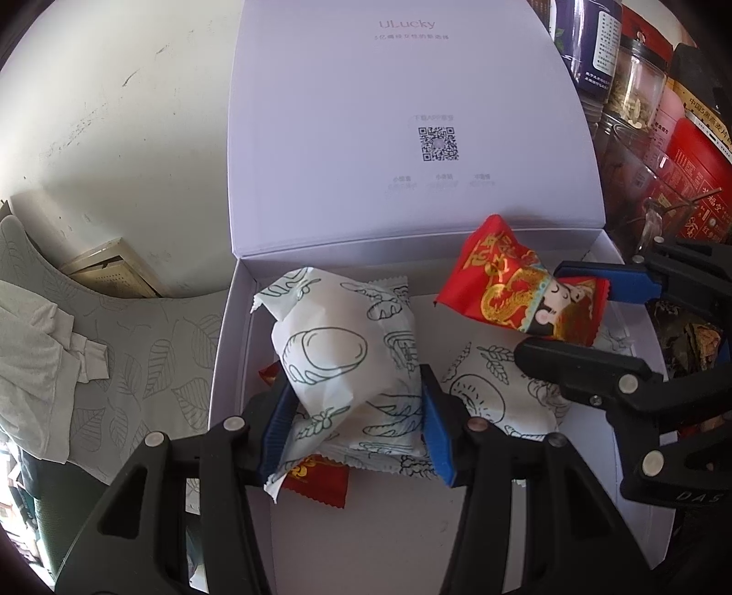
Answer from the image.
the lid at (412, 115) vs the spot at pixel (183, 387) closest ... the lid at (412, 115)
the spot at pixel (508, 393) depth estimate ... 9.5 cm
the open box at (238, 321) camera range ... 13.0 cm
